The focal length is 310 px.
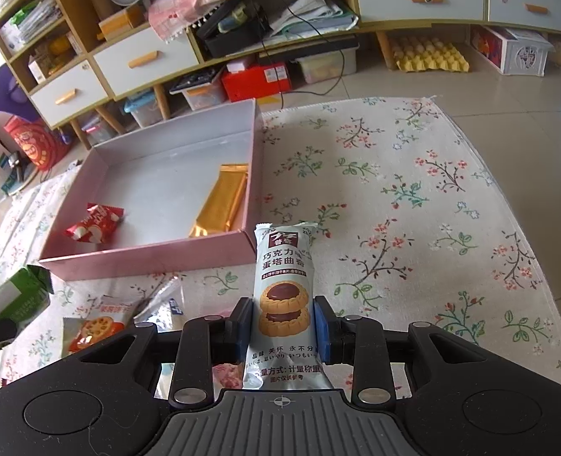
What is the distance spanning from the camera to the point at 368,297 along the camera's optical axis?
0.720 feet

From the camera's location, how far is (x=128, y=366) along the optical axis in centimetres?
6.3

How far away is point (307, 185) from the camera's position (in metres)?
0.30

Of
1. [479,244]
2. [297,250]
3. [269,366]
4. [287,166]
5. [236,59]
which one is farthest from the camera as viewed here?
[236,59]

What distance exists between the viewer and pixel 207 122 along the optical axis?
0.36m

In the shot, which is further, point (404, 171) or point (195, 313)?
point (404, 171)

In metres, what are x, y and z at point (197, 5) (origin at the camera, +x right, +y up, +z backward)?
(-0.253, 0.675, -0.757)

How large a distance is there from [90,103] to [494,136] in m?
1.39

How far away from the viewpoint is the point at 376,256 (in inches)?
9.36

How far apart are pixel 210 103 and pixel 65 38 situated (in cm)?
71.7

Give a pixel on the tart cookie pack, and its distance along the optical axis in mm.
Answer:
(285, 296), 123 mm

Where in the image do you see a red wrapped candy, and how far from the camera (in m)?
[93,224], 0.297 m

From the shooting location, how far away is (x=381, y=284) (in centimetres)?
22.3

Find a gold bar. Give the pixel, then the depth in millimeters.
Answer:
(222, 201), 297 millimeters

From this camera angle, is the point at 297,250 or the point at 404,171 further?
the point at 404,171

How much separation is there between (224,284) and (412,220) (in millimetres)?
166

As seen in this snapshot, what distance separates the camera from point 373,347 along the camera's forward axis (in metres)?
0.08

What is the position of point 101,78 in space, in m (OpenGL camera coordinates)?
(-0.654, 0.543, -0.920)

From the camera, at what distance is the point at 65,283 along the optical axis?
11.76 inches

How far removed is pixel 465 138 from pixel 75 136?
148.6 centimetres

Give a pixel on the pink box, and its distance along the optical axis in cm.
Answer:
[148, 260], 25.8 cm

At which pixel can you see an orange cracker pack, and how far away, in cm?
(91, 327), 21.8 cm
